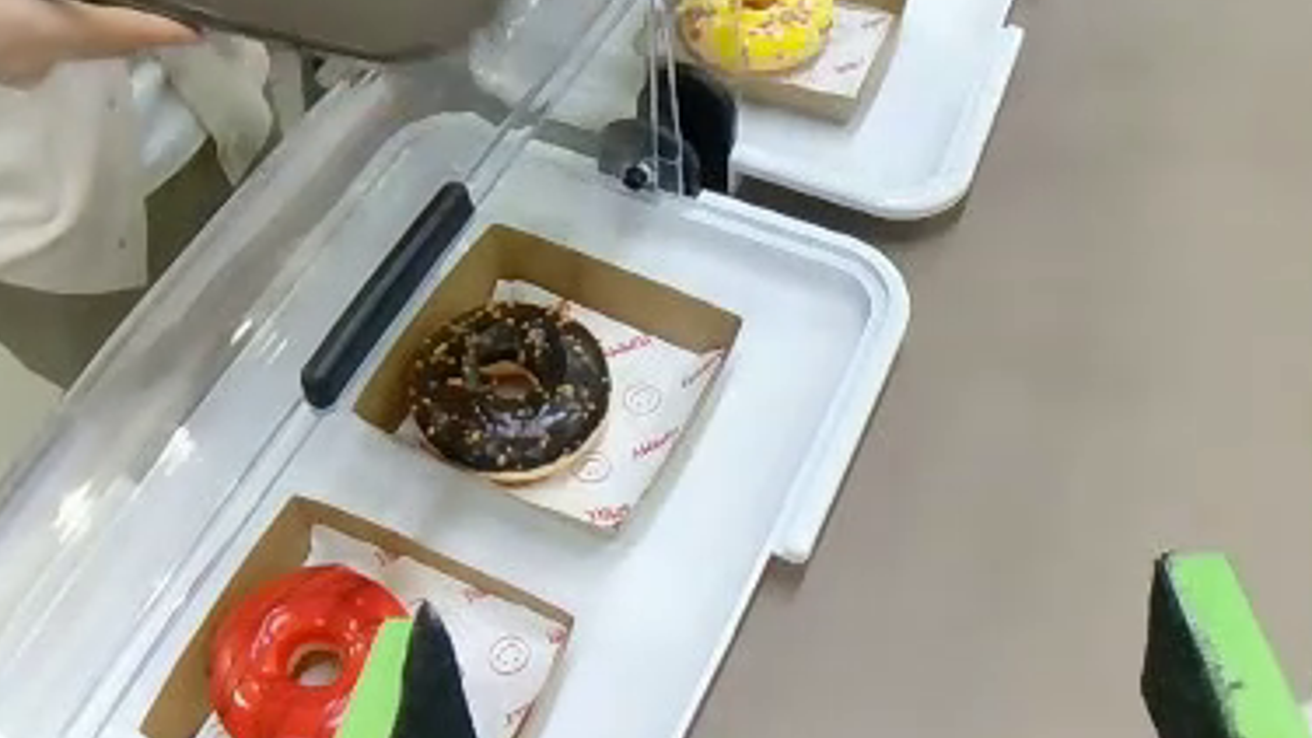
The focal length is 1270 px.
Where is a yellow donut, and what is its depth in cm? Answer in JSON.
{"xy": [750, 12], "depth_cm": 75.3}
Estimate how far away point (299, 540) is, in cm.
52.9
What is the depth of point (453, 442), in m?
0.56
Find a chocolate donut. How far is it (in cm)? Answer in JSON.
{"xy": [509, 382], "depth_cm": 58.0}
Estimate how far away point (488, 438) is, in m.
0.56
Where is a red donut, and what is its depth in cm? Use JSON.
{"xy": [316, 610], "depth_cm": 49.5}
